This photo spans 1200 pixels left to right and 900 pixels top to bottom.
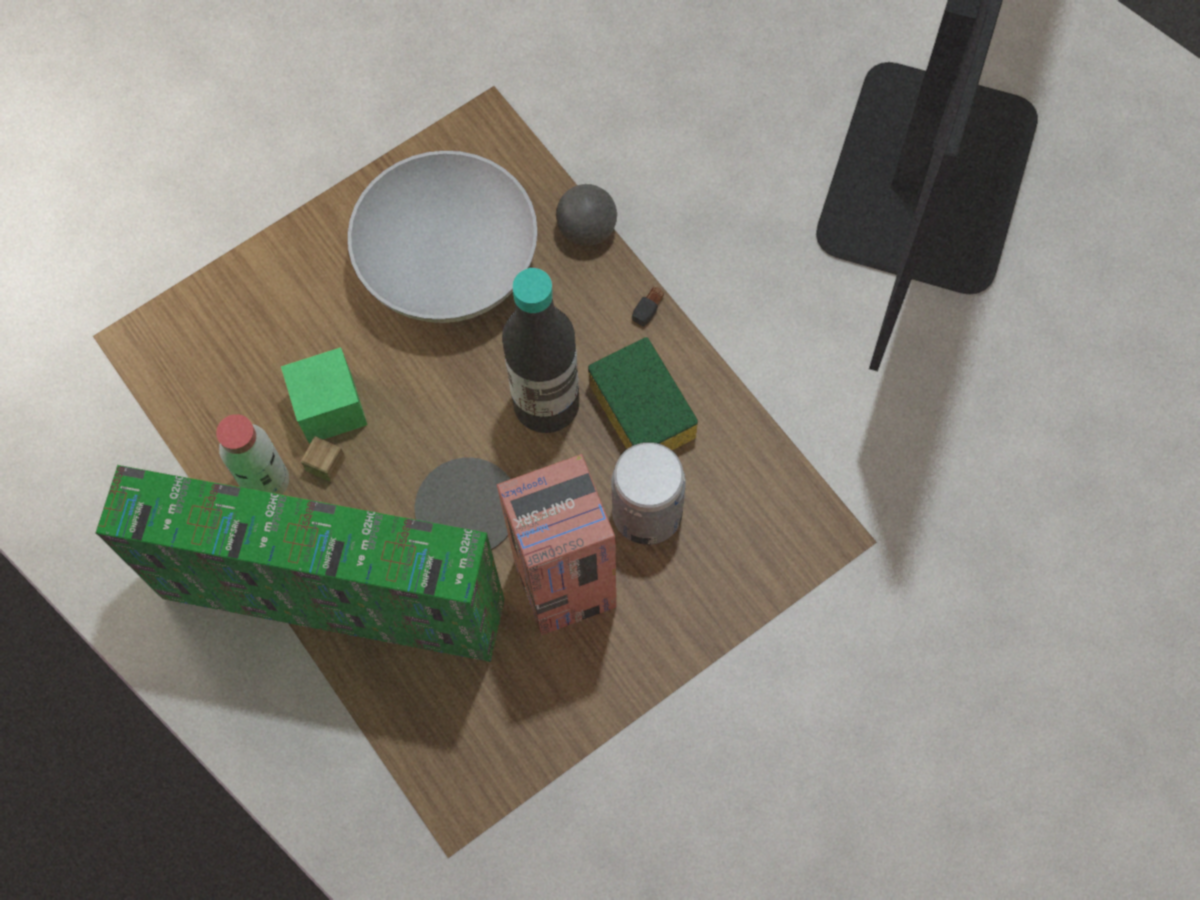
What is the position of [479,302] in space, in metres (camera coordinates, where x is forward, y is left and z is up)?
(1.446, 0.110, 0.134)

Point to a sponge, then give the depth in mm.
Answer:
[642,397], 1382 mm

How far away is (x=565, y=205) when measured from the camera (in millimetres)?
1439

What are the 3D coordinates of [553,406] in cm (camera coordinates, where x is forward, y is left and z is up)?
(135.9, 4.0, 3.7)

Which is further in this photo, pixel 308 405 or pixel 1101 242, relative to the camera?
pixel 1101 242

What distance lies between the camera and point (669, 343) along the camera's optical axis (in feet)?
4.74

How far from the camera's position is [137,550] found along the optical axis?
121.6 cm

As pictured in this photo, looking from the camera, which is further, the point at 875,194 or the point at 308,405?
the point at 875,194

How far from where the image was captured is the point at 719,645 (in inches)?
52.85

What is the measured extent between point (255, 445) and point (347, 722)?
24.3 centimetres

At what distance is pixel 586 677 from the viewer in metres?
1.33

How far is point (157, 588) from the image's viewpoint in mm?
1327

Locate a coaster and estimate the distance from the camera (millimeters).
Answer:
[464, 497], 1389 millimeters

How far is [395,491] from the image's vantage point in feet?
4.58

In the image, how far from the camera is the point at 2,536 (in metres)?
1.39

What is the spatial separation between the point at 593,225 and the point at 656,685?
41.8 cm

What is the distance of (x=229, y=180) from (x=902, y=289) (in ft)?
2.26

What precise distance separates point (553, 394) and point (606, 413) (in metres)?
0.09

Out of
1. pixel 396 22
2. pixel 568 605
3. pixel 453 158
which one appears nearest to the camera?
pixel 568 605
